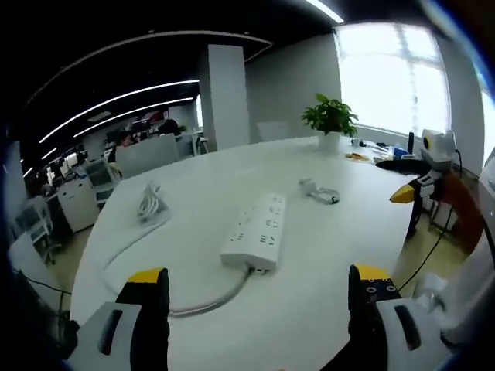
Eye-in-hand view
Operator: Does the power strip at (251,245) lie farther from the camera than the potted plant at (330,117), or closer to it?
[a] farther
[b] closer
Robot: [b]
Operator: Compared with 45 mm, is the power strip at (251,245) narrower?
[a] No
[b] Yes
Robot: [a]
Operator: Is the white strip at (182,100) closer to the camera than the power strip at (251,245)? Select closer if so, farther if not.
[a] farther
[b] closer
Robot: [a]
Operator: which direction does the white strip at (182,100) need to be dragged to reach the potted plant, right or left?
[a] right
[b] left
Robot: [a]
